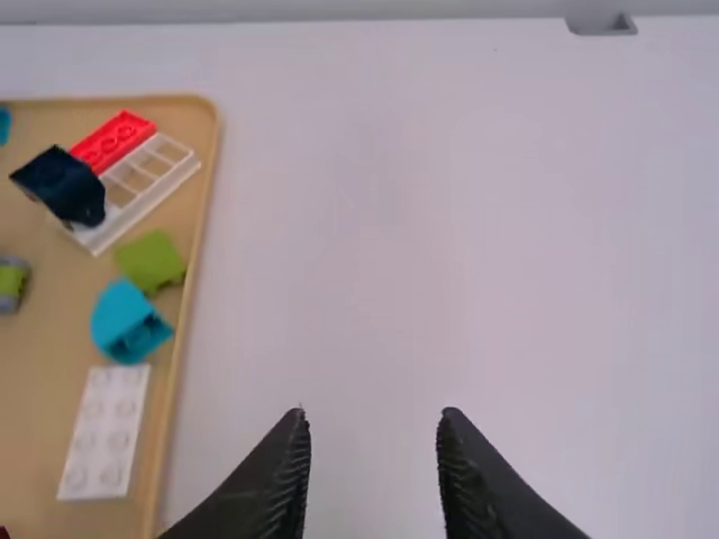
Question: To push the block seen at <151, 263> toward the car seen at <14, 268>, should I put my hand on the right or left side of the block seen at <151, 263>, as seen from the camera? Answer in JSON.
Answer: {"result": "right"}

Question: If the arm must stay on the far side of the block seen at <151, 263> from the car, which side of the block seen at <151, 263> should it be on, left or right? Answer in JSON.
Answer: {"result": "right"}

